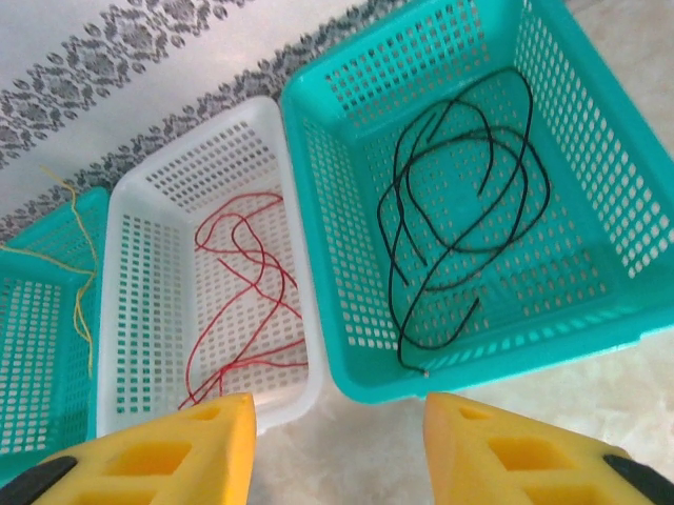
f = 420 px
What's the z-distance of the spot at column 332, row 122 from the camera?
48 centimeters, roughly.
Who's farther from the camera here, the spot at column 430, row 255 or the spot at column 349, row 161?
It would be the spot at column 349, row 161.
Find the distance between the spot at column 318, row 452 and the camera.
I'd estimate 41 centimeters.
